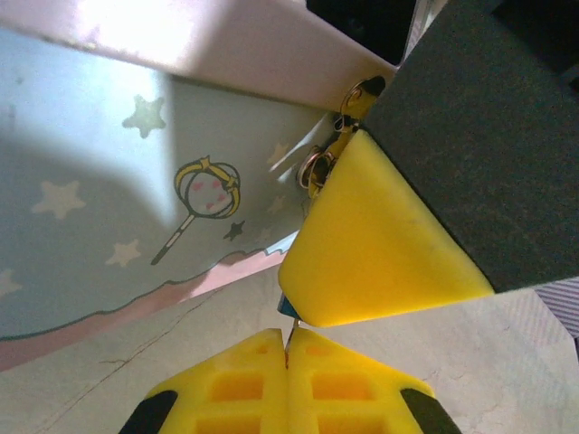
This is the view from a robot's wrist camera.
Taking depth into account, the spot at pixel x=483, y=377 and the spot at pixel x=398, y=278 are twenty-six centimetres apart.
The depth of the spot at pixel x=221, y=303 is fifteen centimetres.
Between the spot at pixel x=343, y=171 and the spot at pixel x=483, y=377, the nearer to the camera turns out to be the spot at pixel x=343, y=171.
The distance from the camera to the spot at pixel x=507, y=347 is thirty-two centimetres.
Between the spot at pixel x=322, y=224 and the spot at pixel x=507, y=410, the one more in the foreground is the spot at pixel x=322, y=224.
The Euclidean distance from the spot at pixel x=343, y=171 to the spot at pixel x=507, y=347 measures thirty-five centimetres.
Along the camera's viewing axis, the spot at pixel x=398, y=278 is six centimetres out.
